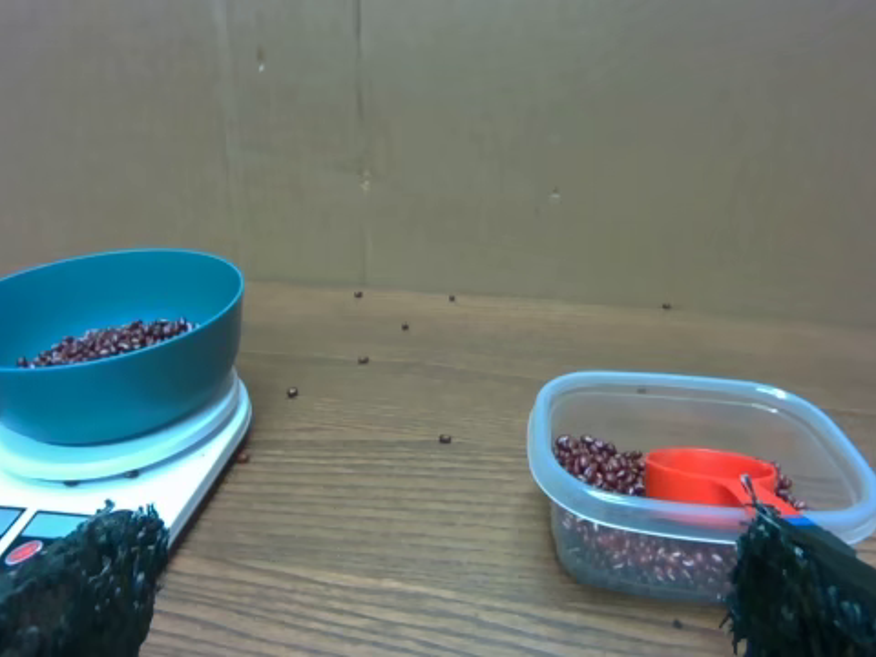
the orange scoop less than 40cm from the end effector fingertips
Reply YES or NO.
YES.
How far back from the lens is the white scale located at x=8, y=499?
Approx. 31.7cm.
What direction, left or right, puts the gripper in line with the blue bowl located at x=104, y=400?
Left.
Which direction, left or right, aligns the end effector with the white scale?
Left.
In the approach direction, what's the distance between the fingertips and the blue bowl?
Approx. 18.8cm.
